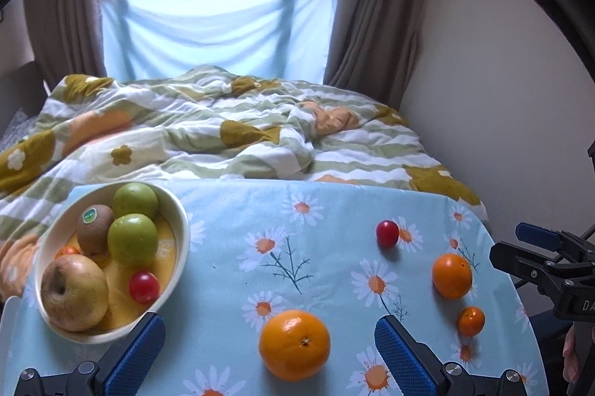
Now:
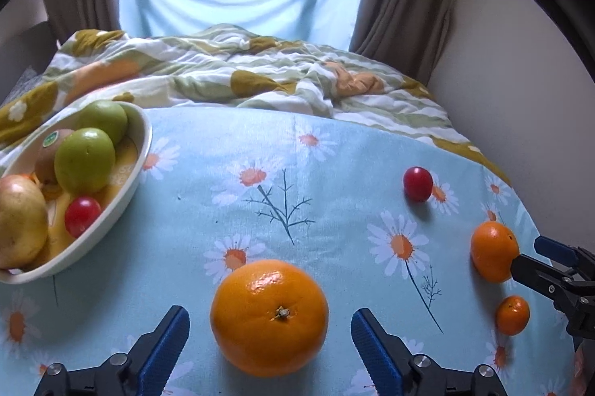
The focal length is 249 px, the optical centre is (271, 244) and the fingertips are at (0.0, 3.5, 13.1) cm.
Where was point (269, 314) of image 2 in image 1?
[298, 343]
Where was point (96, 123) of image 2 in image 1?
[136, 208]
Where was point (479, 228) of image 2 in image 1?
[437, 261]
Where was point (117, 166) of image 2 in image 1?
[158, 242]
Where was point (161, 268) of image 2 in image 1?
[212, 321]
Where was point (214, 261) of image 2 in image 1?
[250, 312]
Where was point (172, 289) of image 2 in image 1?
[224, 335]
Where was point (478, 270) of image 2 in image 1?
[439, 292]
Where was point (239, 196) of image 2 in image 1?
[259, 262]
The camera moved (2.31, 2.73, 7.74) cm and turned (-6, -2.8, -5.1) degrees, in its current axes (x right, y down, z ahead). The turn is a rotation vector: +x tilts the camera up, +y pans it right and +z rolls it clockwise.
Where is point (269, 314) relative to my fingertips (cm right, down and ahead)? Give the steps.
In image 1: (298, 343)
Lens distortion: small
With the camera's turn undone = (298, 343) rotated by (6, 2.8, 5.1) degrees = (302, 317)
Parallax in x = 302 - 269 = 33 px
Pixels from centre = 302 - 271 = 31 px
Depth = (focal length · move right - pixels from centre · move ahead) / parallax = (249 · 2.31 - 31 · 7.74) / 33 = (575.19 - 239.94) / 33 = 335.25 / 33 = 10.2 cm
Right of the camera = (x - centre x) · depth / focal length = (269 - 271) · 10.2 / 249 = -0.1 cm
Down from the camera = (y - centre y) · depth / focal length = (314 - 244) · 10.2 / 249 = 2.9 cm
Offset = (right, down, depth) - fingertips = (-0.1, 2.9, 10.2) - (0.0, 3.5, 13.1) = (-0.1, -0.6, -2.9) cm
If I closed now, would that point be between the fingertips? maybe
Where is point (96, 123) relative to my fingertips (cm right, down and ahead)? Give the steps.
In image 1: (136, 208)
Lens distortion: too large to triangulate
Estimated depth ≈ 15.5 cm
Right of the camera ≈ -15.0 cm
Down from the camera ≈ -10.3 cm
Offset = (right, down, depth) - fingertips = (-15.0, -10.3, 15.5) - (0.0, 3.5, 13.1) = (-15.0, -13.8, 2.4) cm
If I closed now, would that point be between the fingertips? no
